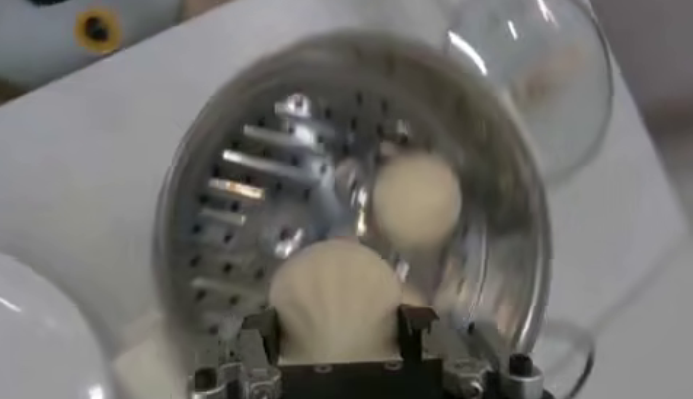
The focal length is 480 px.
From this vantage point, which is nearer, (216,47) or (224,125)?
(224,125)

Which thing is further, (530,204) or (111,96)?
(111,96)

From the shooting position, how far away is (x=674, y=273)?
721mm

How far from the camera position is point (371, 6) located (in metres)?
0.59

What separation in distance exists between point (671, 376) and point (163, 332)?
0.56 metres

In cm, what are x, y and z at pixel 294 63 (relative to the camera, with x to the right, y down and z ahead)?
(-3.5, -9.2, 32.4)

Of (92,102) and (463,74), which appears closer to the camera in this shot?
(463,74)

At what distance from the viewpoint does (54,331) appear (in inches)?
16.48

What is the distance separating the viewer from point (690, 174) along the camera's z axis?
95.4 cm

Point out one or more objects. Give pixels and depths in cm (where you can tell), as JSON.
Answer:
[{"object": "steamer", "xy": [270, 165], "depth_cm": 37.3}, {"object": "held baozi", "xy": [334, 315]}]

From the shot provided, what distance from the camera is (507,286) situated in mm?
410

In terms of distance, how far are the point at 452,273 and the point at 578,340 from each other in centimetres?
37.0

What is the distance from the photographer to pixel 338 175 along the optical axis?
39.4 centimetres

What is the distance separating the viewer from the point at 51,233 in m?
0.44

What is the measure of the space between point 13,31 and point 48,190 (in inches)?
23.10

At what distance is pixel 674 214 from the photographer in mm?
769

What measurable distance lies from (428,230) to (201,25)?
0.33 metres

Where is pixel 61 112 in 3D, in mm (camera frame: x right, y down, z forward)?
(-275, -84, 445)
